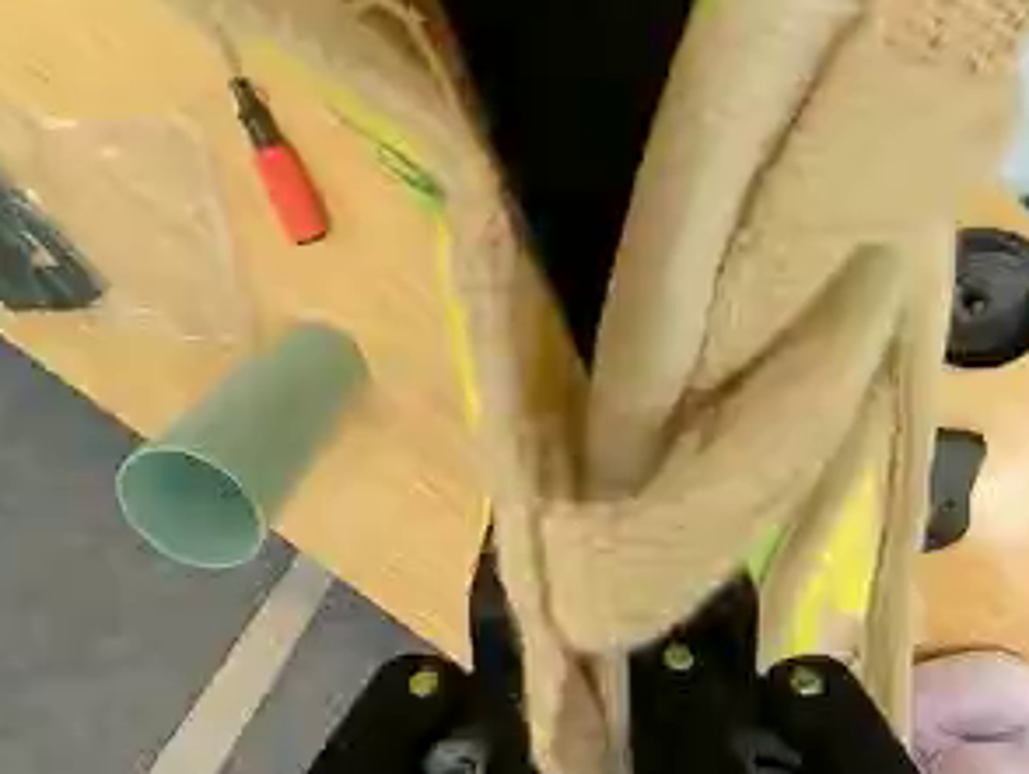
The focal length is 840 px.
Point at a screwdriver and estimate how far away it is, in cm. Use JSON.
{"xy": [292, 197], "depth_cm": 54.9}
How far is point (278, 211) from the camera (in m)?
0.555
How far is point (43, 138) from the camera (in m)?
0.581
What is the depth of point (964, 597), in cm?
63.8
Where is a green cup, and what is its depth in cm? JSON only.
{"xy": [232, 439], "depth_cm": 48.6}
